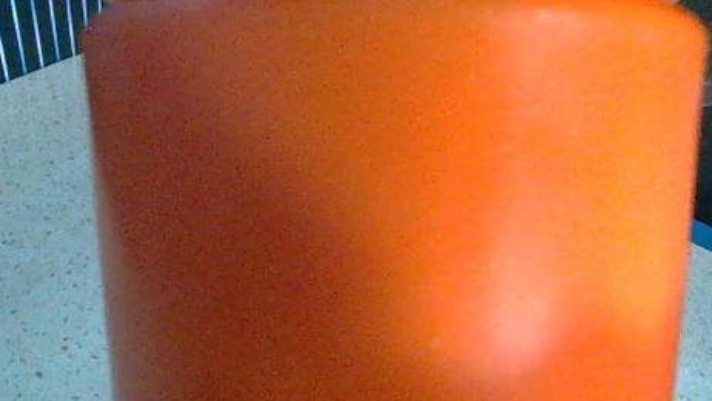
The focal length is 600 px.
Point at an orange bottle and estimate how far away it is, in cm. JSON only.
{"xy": [396, 232], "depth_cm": 4.4}
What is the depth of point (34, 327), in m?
0.350
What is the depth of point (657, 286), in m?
0.051
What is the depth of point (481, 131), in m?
0.043
